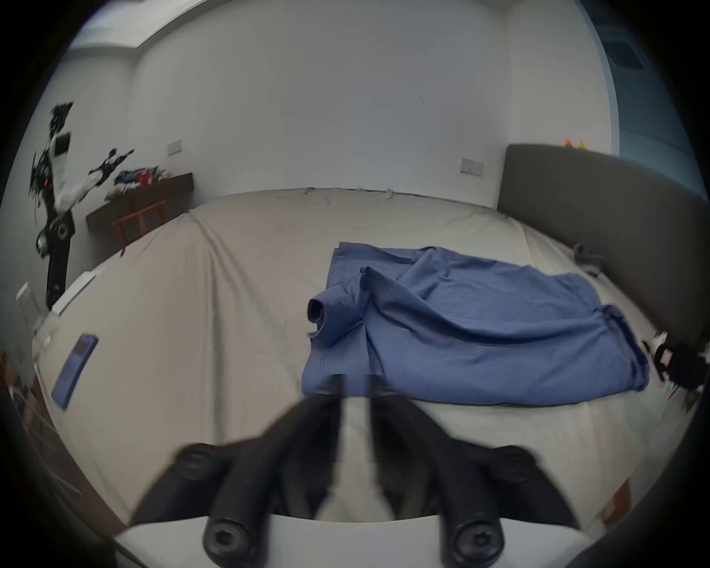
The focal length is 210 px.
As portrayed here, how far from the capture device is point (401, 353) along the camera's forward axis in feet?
0.67

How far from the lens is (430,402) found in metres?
0.17

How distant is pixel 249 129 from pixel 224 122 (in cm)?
22.4

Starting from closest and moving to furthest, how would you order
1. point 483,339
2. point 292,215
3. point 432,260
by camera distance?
point 483,339, point 432,260, point 292,215

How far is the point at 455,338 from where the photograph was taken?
21.5 centimetres

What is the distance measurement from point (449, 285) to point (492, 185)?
4.448ft

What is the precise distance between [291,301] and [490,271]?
1.277 feet

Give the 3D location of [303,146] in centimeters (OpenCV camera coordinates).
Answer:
(-32.0, -85.3, 109.5)

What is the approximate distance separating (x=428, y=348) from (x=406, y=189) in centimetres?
126.1

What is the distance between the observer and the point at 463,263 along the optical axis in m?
0.39

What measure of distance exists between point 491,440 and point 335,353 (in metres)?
0.18

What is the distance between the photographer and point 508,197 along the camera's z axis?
1074 millimetres

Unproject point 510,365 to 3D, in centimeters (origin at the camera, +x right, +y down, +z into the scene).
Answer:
(16.9, 8.8, 17.8)

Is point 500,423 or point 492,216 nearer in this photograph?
point 500,423

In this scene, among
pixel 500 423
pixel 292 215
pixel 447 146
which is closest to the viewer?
pixel 500 423

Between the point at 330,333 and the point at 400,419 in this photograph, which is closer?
the point at 400,419

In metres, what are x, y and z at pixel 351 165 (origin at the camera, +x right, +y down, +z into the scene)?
(-0.023, -0.736, 1.166)

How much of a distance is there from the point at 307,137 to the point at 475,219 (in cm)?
105.9

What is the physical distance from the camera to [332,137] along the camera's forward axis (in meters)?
1.07

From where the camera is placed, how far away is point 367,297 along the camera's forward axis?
274 mm

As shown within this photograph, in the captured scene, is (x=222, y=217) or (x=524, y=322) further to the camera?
(x=222, y=217)

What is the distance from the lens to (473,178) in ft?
3.82

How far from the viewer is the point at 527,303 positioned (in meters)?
0.29
